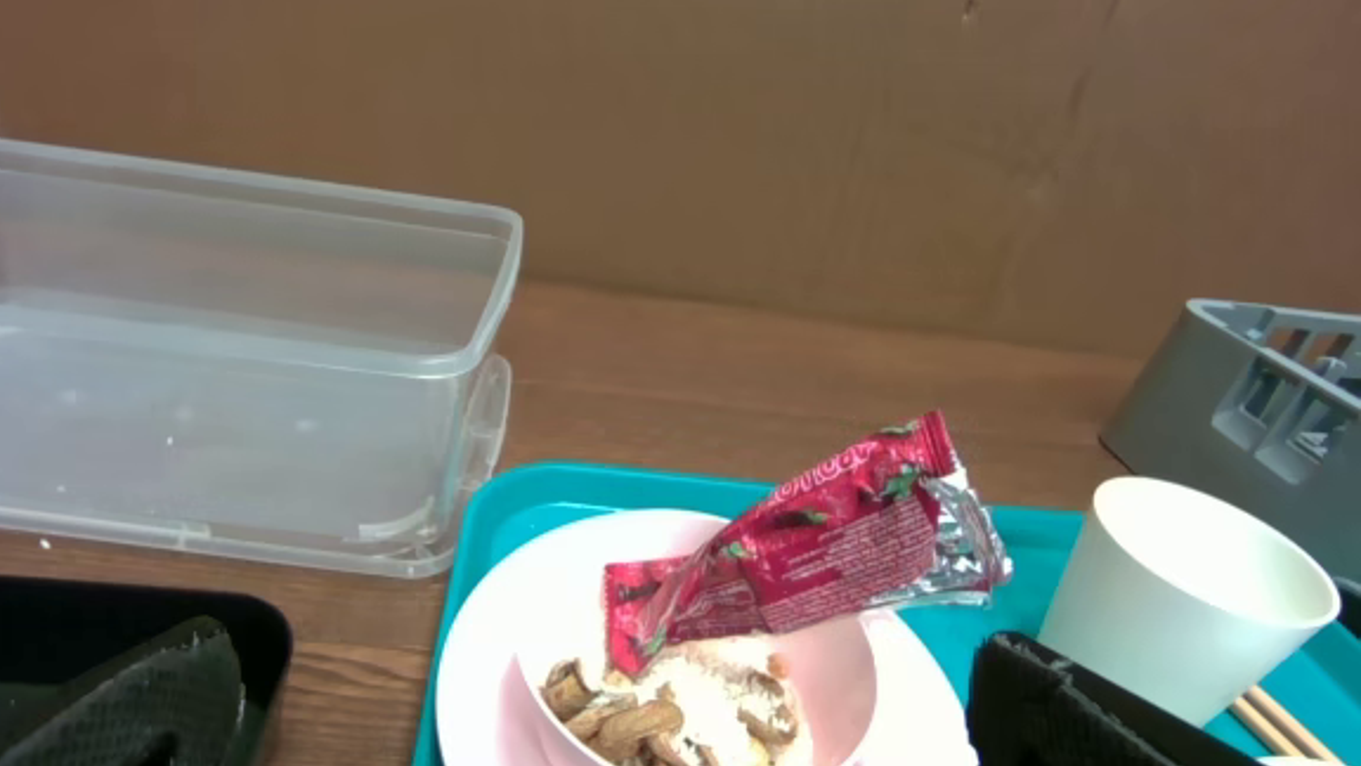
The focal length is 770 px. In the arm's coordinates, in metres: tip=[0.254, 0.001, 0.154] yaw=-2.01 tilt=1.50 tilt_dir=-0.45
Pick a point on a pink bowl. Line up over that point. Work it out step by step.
Pink bowl: pixel (828, 651)
Going straight down, the gripper lands: below the image
Error right in the image ~ 0.094 m
Error up in the image ~ 0.114 m
Image right, in the arm's axes = (cos(yaw), sin(yaw)) = (cos(-2.01), sin(-2.01)) = (-0.425, -0.905)
Image up, in the arm's axes = (-sin(yaw), cos(yaw)) = (0.905, -0.425)
Move = error right * image right + error up * image up = 0.094 * (-0.425, -0.905) + 0.114 * (0.905, -0.425) = (0.063, -0.134) m
Target = tip + move = (0.254, 0.001) + (0.063, -0.134) = (0.317, -0.133) m
Distance to move = sqrt(0.063**2 + (-0.134)**2) = 0.148 m
Lined up already (within 0.02 m)? 0.148 >= 0.02, so no
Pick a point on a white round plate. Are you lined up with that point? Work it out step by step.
White round plate: pixel (917, 764)
Going straight down, the gripper lands: below the image
Error right in the image ~ 0.126 m
Error up in the image ~ 0.089 m
Image right, in the arm's axes = (cos(yaw), sin(yaw)) = (cos(-2.01), sin(-2.01)) = (-0.425, -0.905)
Image up, in the arm's axes = (-sin(yaw), cos(yaw)) = (0.905, -0.425)
Move = error right * image right + error up * image up = 0.126 * (-0.425, -0.905) + 0.089 * (0.905, -0.425) = (0.027, -0.152) m
Target = tip + move = (0.254, 0.001) + (0.027, -0.152) = (0.281, -0.151) m
Distance to move = sqrt(0.027**2 + (-0.152)**2) = 0.154 m
Lined up (within 0.02 m)? 0.154 >= 0.02, so no
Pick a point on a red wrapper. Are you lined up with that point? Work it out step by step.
Red wrapper: pixel (837, 549)
Going straight down, the gripper lands: below the image
Error right in the image ~ 0.083 m
Error up in the image ~ 0.112 m
Image right, in the arm's axes = (cos(yaw), sin(yaw)) = (cos(-2.01), sin(-2.01)) = (-0.425, -0.905)
Image up, in the arm's axes = (-sin(yaw), cos(yaw)) = (0.905, -0.425)
Move = error right * image right + error up * image up = 0.083 * (-0.425, -0.905) + 0.112 * (0.905, -0.425) = (0.066, -0.123) m
Target = tip + move = (0.254, 0.001) + (0.066, -0.123) = (0.320, -0.122) m
Distance to move = sqrt(0.066**2 + (-0.123)**2) = 0.140 m
Lined up (within 0.02 m)? 0.140 >= 0.02, so no
